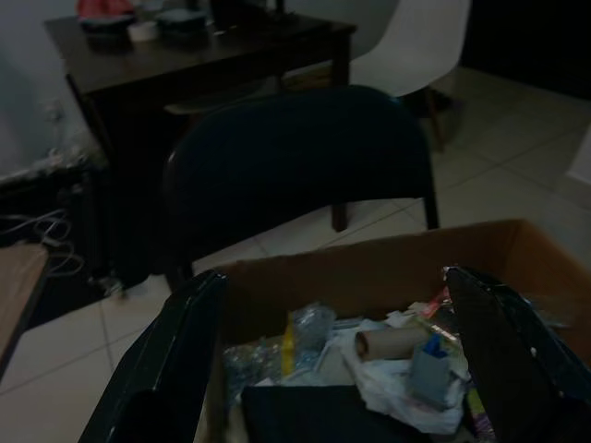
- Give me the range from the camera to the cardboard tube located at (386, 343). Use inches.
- 19.7 inches
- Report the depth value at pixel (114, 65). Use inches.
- 34.0 inches
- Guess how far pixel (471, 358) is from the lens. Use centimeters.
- 9.5 centimeters
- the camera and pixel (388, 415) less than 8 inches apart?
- no
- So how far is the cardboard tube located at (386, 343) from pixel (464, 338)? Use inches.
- 16.9 inches
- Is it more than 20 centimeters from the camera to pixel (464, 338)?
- no
